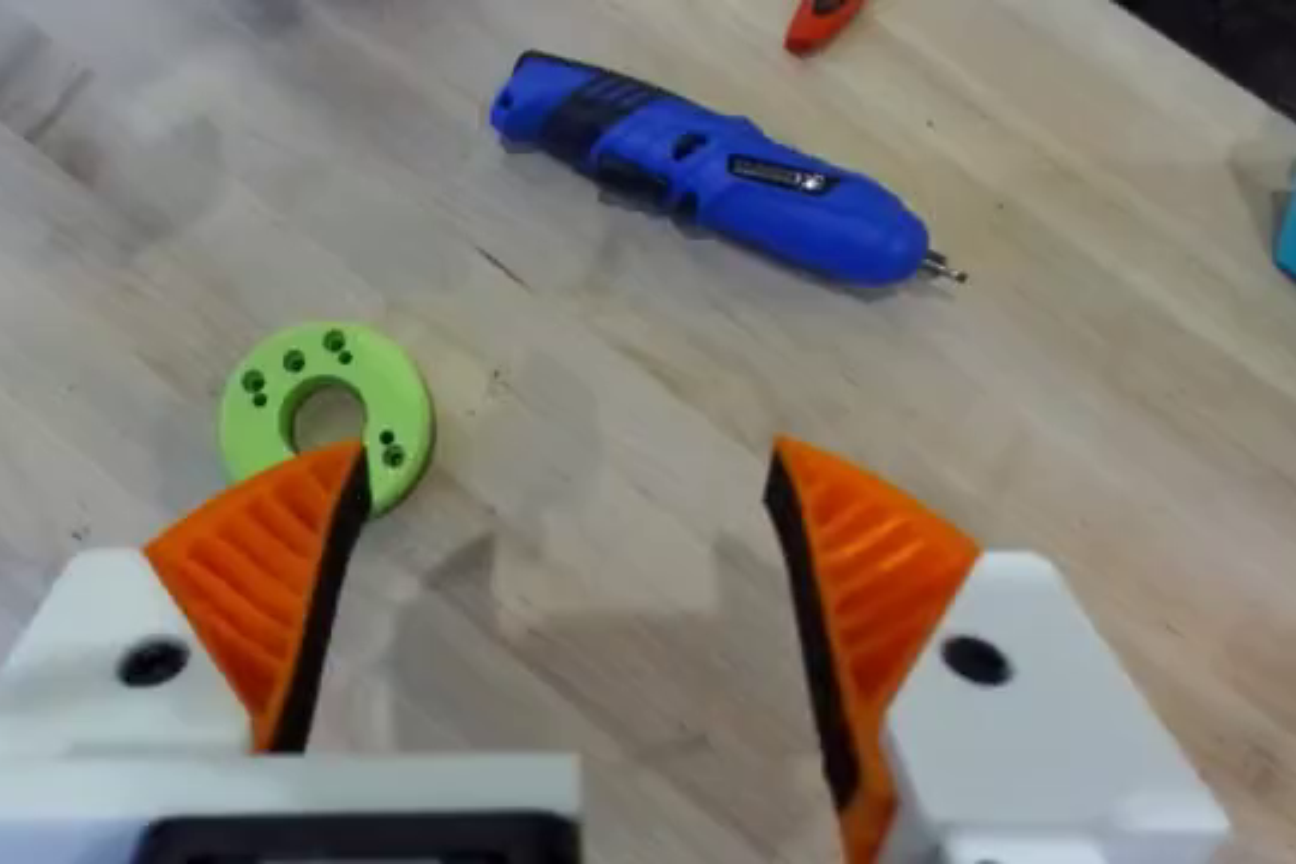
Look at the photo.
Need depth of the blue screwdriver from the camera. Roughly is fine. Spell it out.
Thirty-seven centimetres.
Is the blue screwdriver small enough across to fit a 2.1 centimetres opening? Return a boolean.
False
